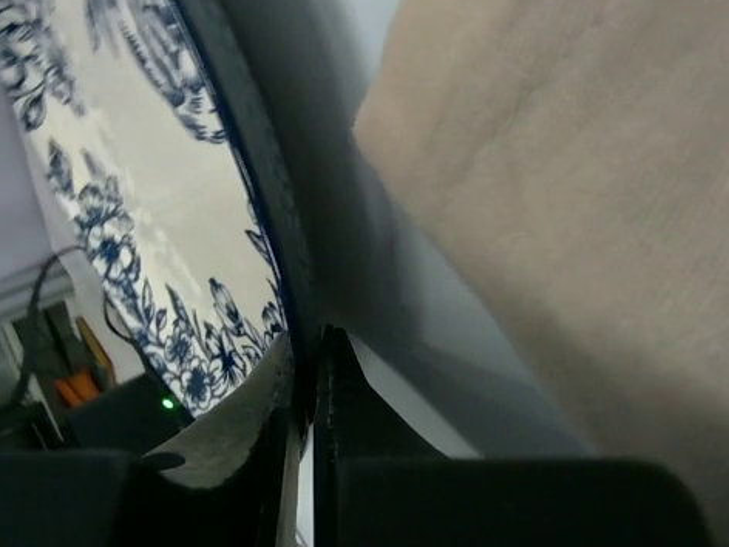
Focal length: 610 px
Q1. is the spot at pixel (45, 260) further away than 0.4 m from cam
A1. yes

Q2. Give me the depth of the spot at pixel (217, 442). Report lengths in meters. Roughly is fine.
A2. The camera is 0.08 m from the spot at pixel (217, 442).

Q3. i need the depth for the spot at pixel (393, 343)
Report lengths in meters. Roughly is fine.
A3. Estimated at 0.14 m.

